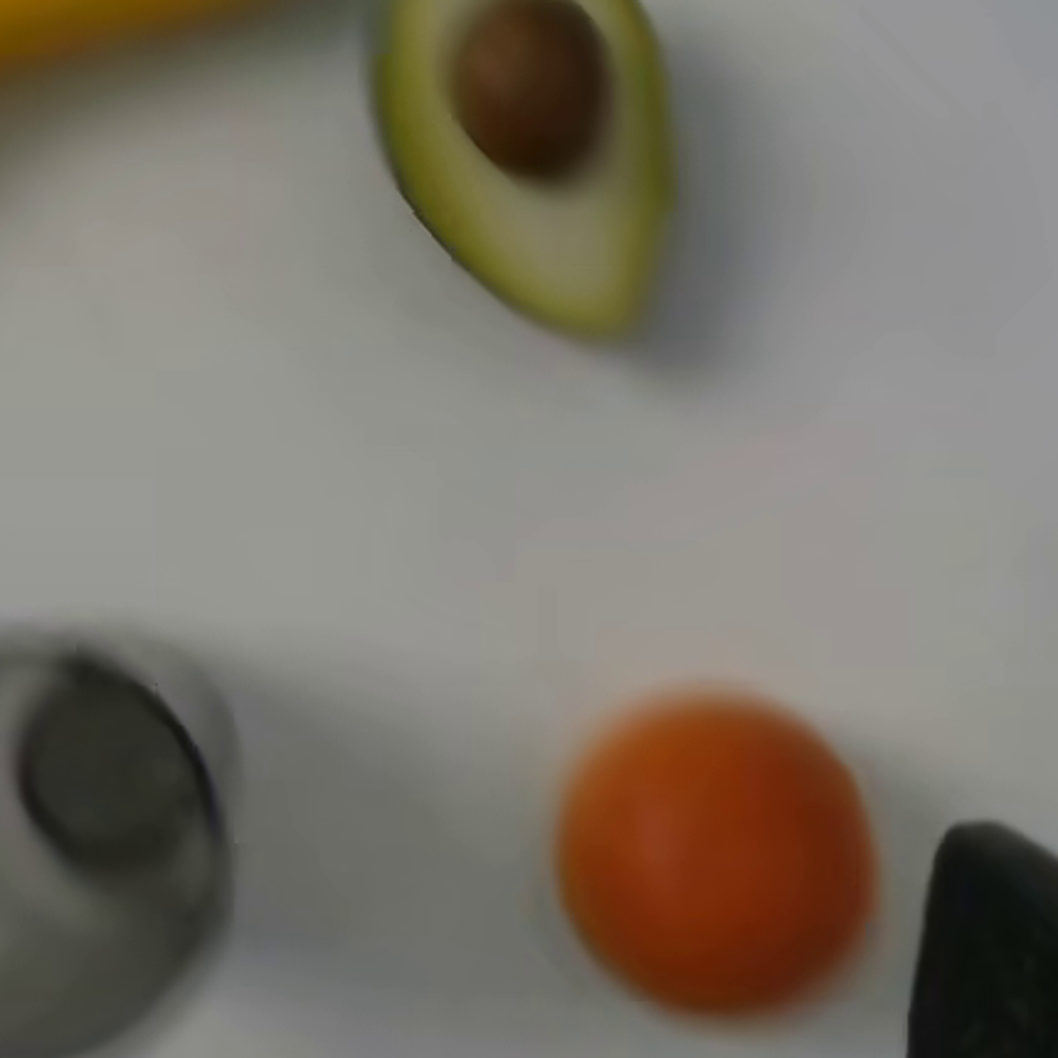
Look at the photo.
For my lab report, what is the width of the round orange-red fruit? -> 6.7 cm.
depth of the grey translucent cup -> 29.9 cm.
